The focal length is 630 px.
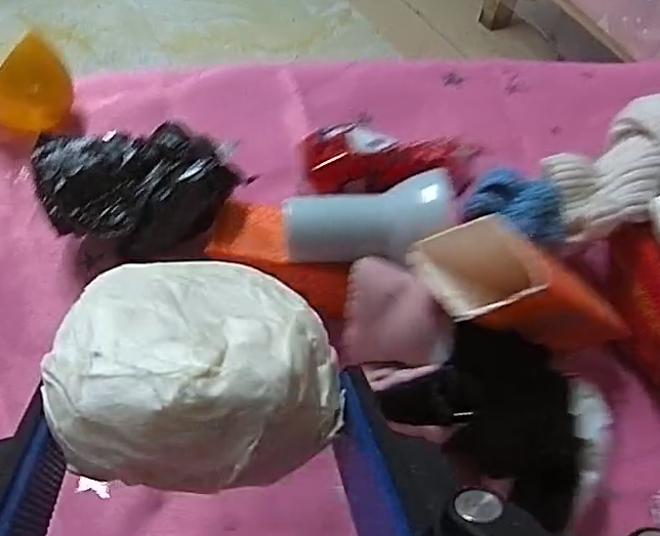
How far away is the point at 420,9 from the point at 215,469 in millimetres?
1904

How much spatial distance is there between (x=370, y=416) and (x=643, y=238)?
148 mm

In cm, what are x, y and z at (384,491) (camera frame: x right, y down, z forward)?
(0.9, 3.3, 9.0)

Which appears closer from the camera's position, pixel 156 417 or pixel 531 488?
pixel 156 417

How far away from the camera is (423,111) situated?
0.936 feet

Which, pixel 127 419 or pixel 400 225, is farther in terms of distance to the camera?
pixel 400 225

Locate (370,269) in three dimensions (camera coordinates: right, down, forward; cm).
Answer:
(1.1, 0.0, 17.6)

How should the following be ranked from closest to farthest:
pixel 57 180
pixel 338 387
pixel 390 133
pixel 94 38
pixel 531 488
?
pixel 338 387 → pixel 531 488 → pixel 57 180 → pixel 390 133 → pixel 94 38

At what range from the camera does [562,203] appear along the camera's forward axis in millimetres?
201

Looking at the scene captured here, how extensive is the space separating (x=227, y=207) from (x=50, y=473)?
119 mm

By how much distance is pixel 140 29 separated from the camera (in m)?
1.564

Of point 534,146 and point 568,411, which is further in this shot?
point 534,146

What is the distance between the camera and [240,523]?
16.6cm

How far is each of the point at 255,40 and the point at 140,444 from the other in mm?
1624

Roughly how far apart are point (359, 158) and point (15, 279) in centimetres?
12.4

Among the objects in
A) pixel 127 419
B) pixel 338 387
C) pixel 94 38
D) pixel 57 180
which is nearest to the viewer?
pixel 127 419

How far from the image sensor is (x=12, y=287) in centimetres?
19.7

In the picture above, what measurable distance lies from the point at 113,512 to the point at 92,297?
86mm

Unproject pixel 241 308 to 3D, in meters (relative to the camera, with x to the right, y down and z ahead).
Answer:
(-0.015, 0.007, 0.109)

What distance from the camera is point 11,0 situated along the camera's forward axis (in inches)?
63.03

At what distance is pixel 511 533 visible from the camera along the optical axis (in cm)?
7.8

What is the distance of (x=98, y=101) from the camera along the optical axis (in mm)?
258

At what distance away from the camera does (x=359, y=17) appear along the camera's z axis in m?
1.715
